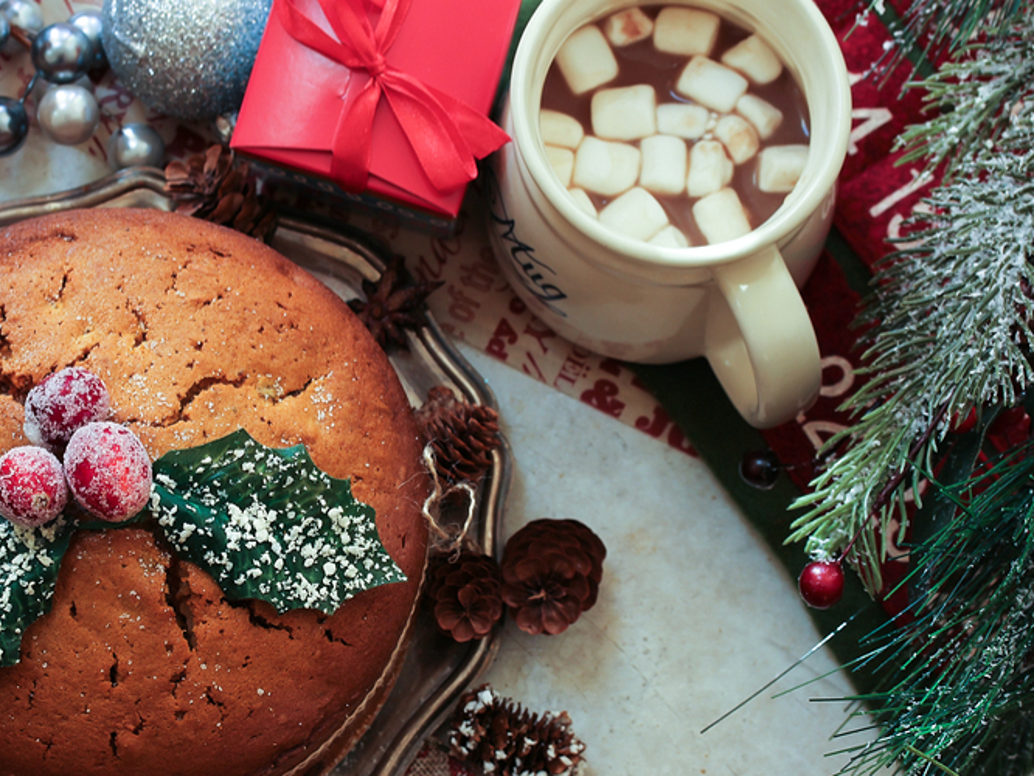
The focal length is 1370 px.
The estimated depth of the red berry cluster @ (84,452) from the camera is 33.4 cm.
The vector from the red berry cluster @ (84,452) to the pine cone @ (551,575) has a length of 17.4 cm.
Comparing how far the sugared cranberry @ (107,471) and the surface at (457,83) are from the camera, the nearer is the sugared cranberry @ (107,471).
